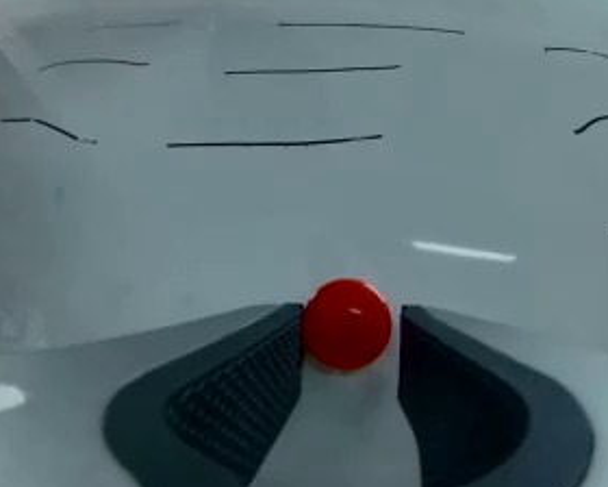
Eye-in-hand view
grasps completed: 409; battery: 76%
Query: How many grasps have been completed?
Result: 409 grasps
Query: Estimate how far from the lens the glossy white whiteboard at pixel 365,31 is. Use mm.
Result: 176
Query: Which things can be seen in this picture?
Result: A round red object, two dark gripper fingers and a glossy pale surface with black lines drawn on it.
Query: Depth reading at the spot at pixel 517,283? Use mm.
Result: 113
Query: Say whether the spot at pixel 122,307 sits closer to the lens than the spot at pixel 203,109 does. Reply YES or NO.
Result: YES.
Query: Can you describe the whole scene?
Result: Two dark gripper fingers reach in from the bottom of the view, with a shiny round red object at their tips. Behind them is a glossy, pale grey surface marked with several short black lines. Bright reflections show on the surface.
